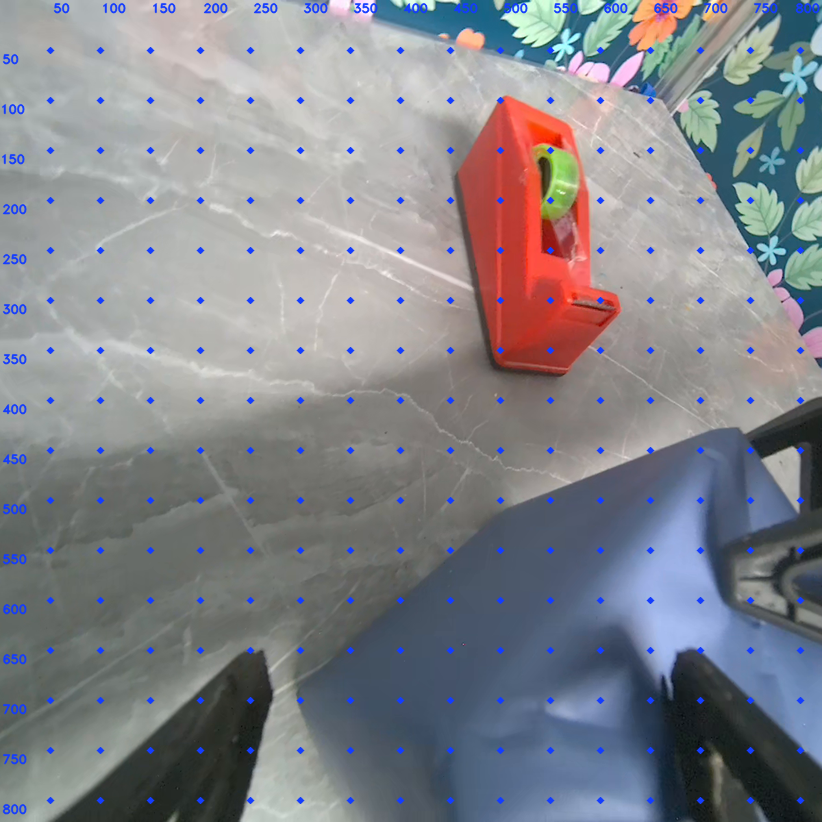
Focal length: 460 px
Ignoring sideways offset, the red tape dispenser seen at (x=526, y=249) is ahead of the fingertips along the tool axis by 22.0 cm.
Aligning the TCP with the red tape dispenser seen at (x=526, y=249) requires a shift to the right.
